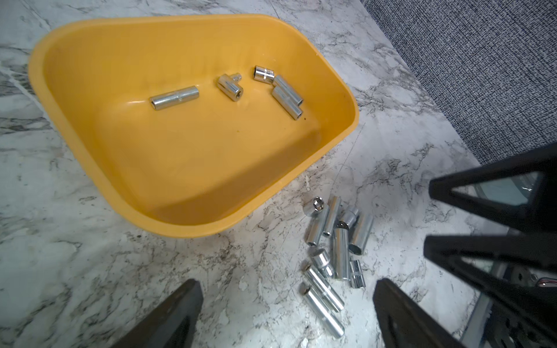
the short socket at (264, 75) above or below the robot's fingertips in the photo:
Above.
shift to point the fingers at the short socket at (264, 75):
2.6 centimeters left, 8.3 centimeters up.
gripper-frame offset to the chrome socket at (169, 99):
10.9 centimeters left, 6.6 centimeters up, 13.4 centimeters forward.
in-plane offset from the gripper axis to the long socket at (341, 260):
5.6 centimeters right, 6.8 centimeters down.
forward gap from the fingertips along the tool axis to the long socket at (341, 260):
7.5 centimeters.
